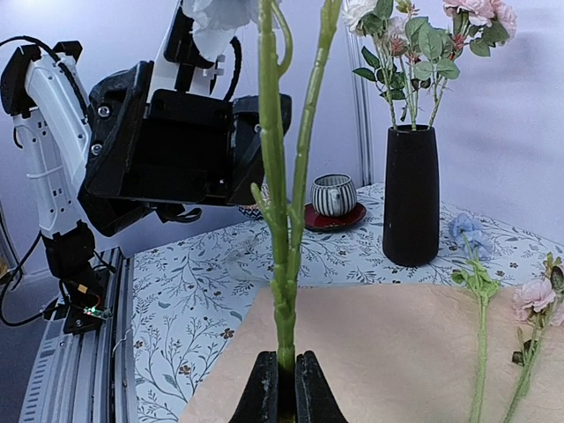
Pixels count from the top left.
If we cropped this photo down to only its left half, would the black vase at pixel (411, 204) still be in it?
no
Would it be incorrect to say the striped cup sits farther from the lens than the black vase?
no
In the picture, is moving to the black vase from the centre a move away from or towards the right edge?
towards
